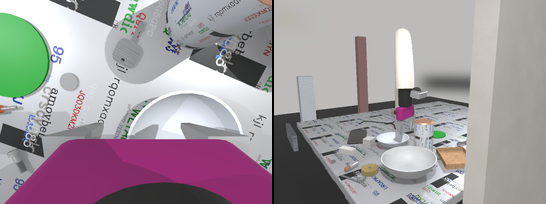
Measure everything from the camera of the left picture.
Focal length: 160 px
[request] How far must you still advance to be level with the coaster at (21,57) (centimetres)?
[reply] 4.4 centimetres
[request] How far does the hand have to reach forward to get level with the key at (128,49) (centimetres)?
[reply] 4.5 centimetres
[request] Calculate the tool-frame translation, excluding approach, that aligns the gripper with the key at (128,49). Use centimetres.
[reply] 1.4 centimetres to the left, 7.2 centimetres up
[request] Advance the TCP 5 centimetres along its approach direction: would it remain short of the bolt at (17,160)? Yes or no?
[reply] no
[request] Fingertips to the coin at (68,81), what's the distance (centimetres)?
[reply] 10.2 centimetres
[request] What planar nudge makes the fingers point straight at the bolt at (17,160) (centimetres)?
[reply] 15.2 centimetres to the left, 5.9 centimetres down
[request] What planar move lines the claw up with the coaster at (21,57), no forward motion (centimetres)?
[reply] 13.3 centimetres to the left, 6.4 centimetres up
